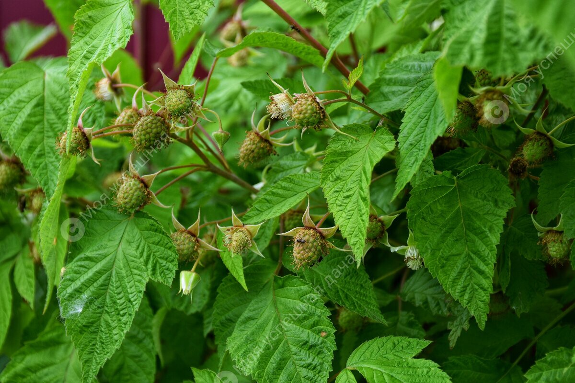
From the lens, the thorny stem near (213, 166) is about 41 centimetres away.
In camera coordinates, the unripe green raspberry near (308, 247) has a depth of 35 centimetres.
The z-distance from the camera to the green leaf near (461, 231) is 34 centimetres.
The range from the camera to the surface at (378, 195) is 40 centimetres.
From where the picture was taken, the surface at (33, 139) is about 40 centimetres away.
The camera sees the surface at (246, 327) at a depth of 37 centimetres.
